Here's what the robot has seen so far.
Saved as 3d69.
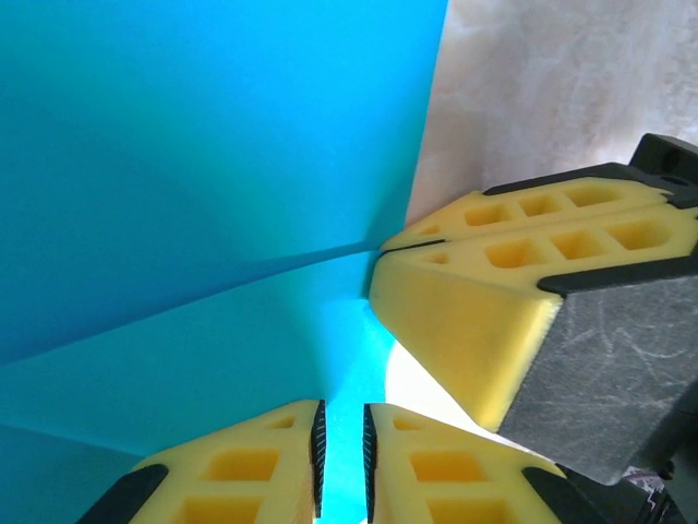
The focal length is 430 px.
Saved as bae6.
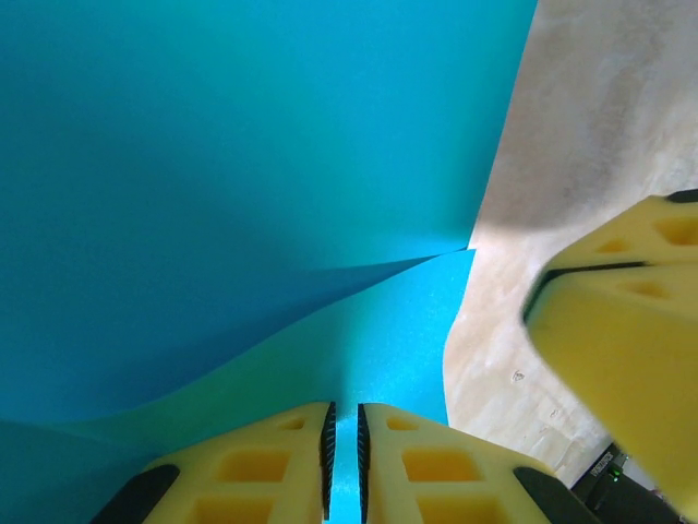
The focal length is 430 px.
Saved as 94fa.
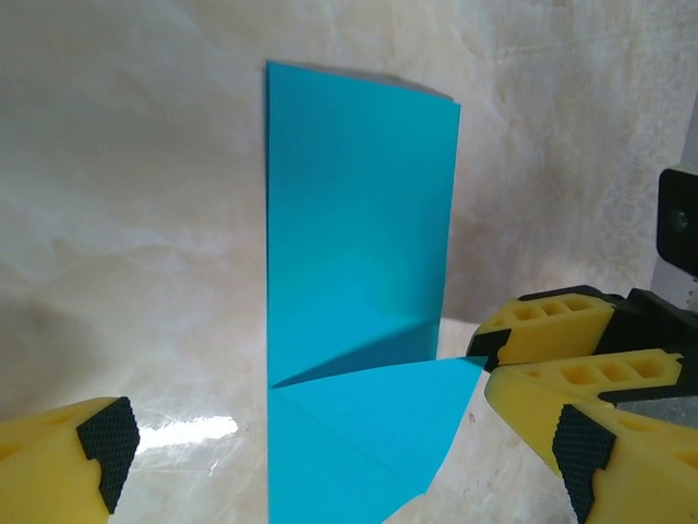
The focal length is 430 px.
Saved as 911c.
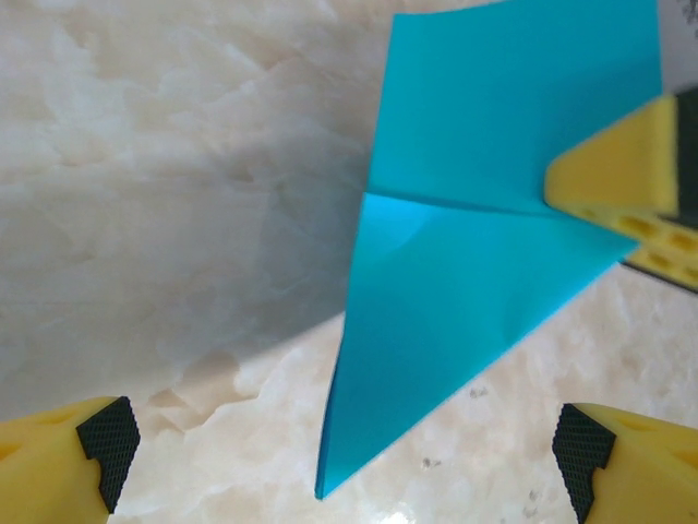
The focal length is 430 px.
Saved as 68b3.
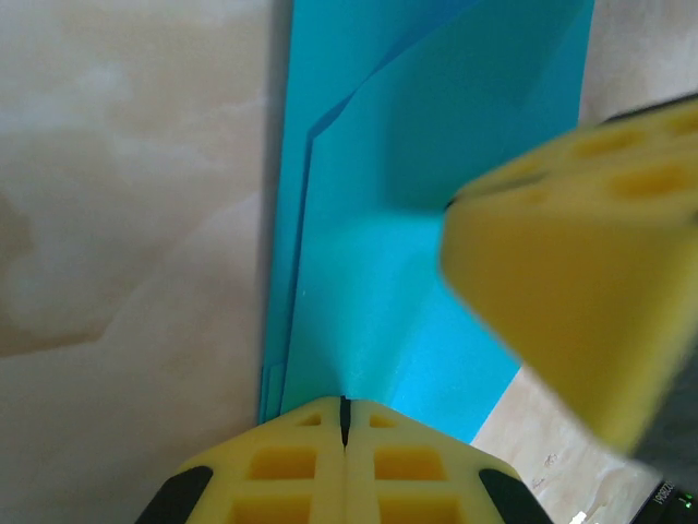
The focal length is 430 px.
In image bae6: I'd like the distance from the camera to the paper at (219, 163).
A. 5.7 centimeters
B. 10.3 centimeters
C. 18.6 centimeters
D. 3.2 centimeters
A. 5.7 centimeters
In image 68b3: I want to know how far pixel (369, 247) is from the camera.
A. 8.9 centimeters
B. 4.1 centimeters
A. 8.9 centimeters
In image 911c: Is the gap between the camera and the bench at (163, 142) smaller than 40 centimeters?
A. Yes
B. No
A. Yes
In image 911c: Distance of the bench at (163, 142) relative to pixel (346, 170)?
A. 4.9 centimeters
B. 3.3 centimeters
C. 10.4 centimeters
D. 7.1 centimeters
C. 10.4 centimeters
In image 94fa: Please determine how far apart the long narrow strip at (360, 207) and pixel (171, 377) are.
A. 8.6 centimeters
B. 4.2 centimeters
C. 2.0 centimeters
A. 8.6 centimeters
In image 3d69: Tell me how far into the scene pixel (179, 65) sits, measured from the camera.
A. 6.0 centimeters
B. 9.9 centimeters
A. 6.0 centimeters
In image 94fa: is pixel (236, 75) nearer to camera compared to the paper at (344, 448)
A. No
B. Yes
B. Yes
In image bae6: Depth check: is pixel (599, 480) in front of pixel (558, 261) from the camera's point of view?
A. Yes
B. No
B. No
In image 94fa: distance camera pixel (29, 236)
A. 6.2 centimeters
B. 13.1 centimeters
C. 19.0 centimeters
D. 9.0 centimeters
D. 9.0 centimeters
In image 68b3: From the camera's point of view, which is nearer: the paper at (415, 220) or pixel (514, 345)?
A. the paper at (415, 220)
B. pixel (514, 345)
B. pixel (514, 345)
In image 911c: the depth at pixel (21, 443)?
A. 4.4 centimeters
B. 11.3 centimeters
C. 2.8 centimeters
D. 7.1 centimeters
D. 7.1 centimeters
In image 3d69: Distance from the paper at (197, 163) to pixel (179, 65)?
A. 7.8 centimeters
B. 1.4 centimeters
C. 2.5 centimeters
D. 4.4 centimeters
B. 1.4 centimeters
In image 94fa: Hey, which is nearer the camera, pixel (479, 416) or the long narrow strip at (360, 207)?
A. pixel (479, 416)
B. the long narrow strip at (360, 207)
B. the long narrow strip at (360, 207)
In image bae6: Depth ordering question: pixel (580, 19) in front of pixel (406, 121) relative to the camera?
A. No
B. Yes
A. No
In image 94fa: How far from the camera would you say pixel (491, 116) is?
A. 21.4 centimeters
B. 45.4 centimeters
A. 21.4 centimeters
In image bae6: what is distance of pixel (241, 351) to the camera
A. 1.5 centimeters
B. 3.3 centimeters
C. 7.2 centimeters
C. 7.2 centimeters
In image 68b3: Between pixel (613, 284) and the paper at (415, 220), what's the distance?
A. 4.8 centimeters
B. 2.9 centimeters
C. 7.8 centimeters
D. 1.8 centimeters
A. 4.8 centimeters
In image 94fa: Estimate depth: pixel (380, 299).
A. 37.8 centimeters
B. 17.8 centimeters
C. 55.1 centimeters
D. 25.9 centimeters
B. 17.8 centimeters
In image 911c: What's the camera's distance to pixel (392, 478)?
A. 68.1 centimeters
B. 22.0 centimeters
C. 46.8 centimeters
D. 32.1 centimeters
B. 22.0 centimeters
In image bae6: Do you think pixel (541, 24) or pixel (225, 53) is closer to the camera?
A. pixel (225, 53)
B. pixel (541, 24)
A. pixel (225, 53)
